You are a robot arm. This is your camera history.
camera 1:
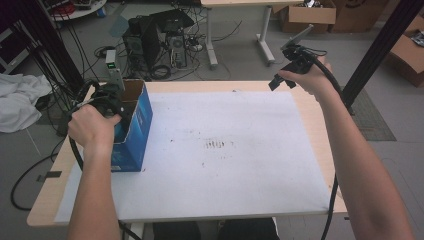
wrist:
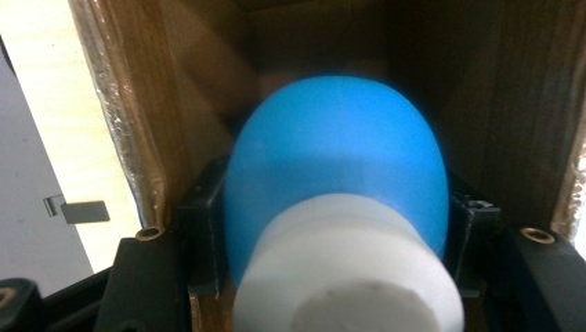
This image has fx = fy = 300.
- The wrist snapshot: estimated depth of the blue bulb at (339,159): 7.1 cm
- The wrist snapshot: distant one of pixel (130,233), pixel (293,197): Pixel (130,233)
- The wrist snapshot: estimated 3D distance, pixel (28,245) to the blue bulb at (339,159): 121.9 cm
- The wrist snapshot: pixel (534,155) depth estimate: 7.3 cm
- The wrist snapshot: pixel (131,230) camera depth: 27.3 cm
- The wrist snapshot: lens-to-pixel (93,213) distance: 26.8 cm
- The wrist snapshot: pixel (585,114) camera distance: 6.0 cm
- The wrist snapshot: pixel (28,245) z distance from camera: 92.5 cm
